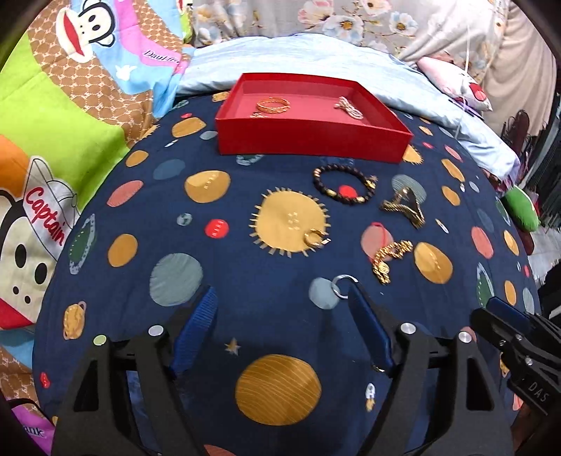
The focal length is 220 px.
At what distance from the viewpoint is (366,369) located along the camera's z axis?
0.118 metres

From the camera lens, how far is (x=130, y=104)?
28.3 cm

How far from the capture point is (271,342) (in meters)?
0.130

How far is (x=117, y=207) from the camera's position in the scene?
18.9cm

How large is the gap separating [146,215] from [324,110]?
32.9cm

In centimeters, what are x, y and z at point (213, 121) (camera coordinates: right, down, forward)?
(-10.7, -17.0, 30.3)

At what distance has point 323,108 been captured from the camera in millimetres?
346

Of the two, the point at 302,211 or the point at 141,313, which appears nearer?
the point at 141,313

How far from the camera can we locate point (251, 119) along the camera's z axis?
0.206m

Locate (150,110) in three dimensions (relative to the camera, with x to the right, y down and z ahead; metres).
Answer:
(-0.240, -0.217, 0.302)

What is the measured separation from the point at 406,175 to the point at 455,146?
28.9cm

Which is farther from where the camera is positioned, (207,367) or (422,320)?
(422,320)

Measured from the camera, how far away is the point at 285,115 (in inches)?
12.52

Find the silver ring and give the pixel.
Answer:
[343,285]

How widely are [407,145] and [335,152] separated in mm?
98

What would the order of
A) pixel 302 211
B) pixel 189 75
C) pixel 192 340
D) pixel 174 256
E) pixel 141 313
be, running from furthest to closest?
pixel 189 75
pixel 302 211
pixel 174 256
pixel 141 313
pixel 192 340

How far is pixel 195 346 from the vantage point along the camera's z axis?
0.255ft

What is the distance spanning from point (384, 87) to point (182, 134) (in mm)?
491
